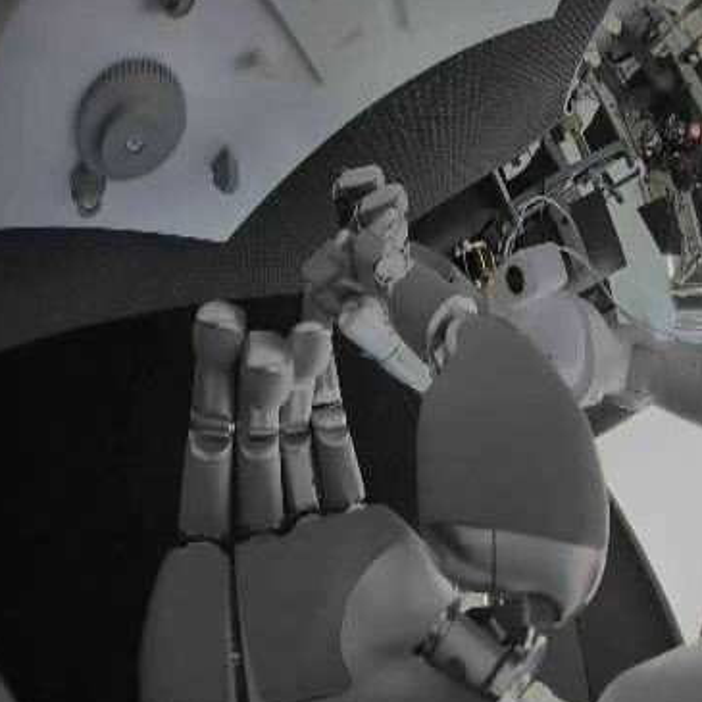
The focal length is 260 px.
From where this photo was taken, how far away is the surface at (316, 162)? about 23.1 centimetres
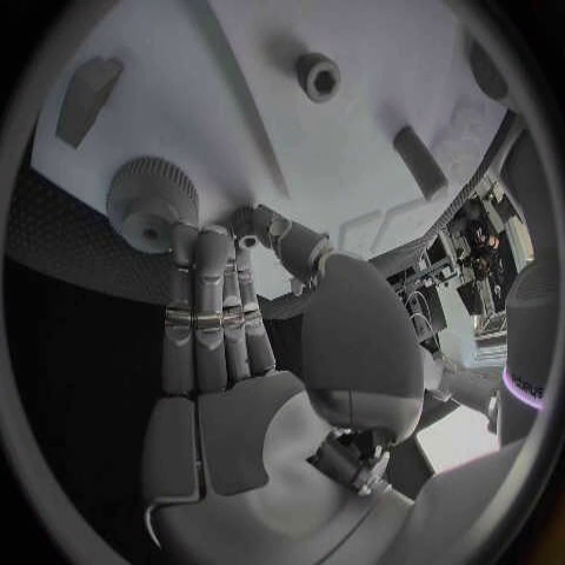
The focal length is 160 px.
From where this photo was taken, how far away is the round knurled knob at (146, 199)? about 6.0 centimetres
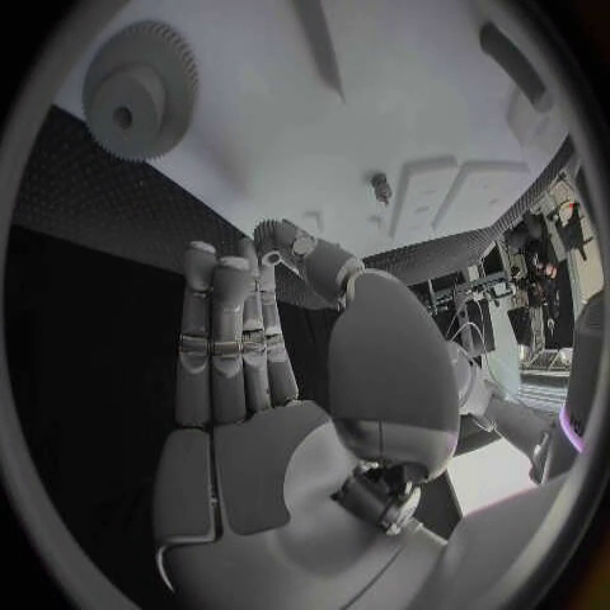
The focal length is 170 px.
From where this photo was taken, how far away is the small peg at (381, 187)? about 11.7 centimetres
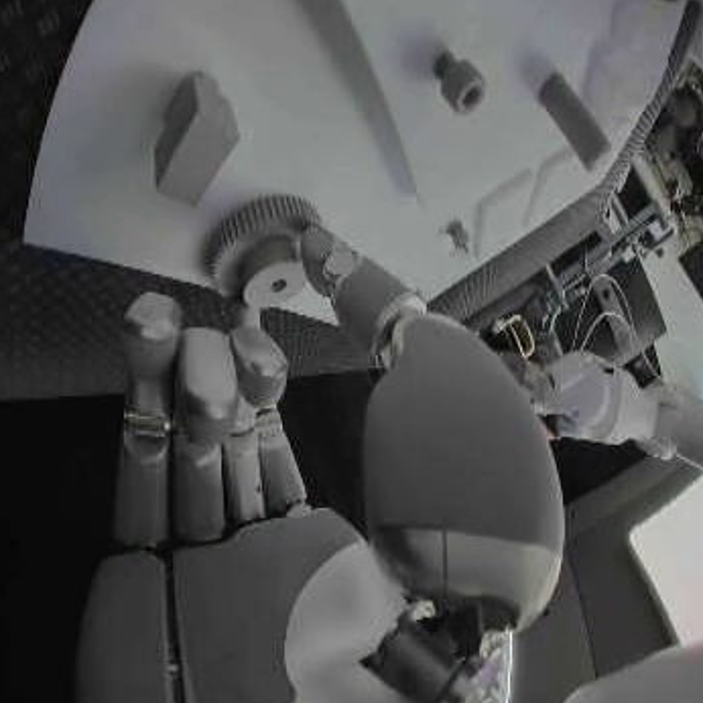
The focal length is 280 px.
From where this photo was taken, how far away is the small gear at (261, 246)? about 11.2 centimetres
